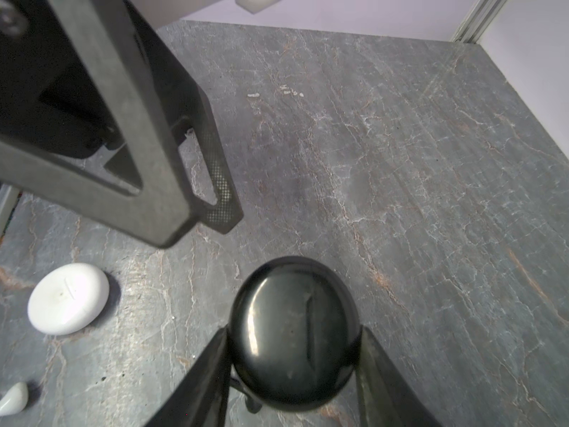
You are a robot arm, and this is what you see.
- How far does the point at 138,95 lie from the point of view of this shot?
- ~6 centimeters
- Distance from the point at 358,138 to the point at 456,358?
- ~25 centimeters
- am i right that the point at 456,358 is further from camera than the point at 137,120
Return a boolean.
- true
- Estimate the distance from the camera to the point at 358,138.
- ~32 centimeters
